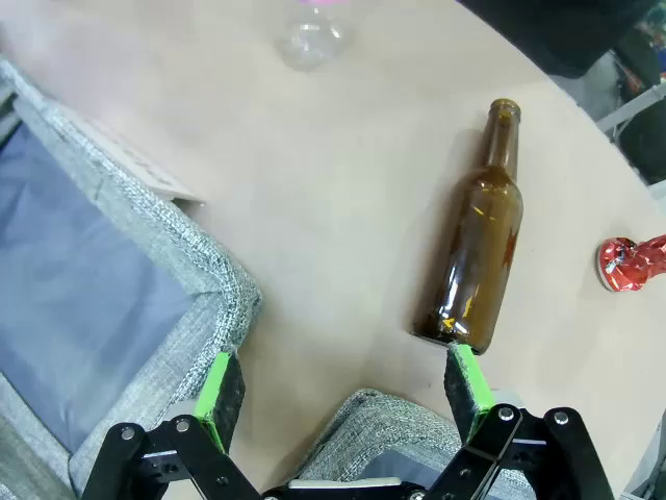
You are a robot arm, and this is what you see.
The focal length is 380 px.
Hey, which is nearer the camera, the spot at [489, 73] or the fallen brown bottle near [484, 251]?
the fallen brown bottle near [484, 251]
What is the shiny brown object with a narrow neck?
A brown glass bottle
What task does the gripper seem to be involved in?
It seems to be sorting or picking up empty drink containers from a table, perhaps to put them in the fabric bins.
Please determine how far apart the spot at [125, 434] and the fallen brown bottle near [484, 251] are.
215 millimeters
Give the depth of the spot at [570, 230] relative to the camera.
295 millimeters
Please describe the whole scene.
A gripper with bright green on its fingertips is held over a pale table with a curved edge. A brown bottle, a crumpled red object and a clear plastic item lie on the table, along with grey fabric bins. Beyond the table's edge, some dark items and part of the floor can be seen.
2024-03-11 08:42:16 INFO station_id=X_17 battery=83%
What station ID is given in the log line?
The station ID in the log line is X_17.
